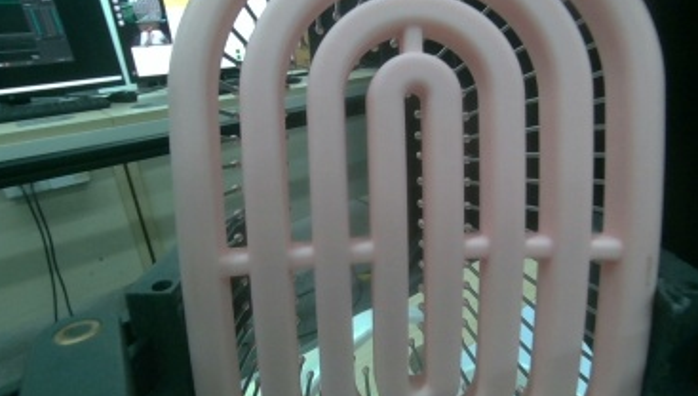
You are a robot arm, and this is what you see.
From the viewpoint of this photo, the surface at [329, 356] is 2.6 inches away.
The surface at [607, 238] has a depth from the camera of 2.6 inches.
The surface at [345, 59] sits 2.4 inches from the camera.
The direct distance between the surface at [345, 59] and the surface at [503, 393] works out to 2.4 inches.
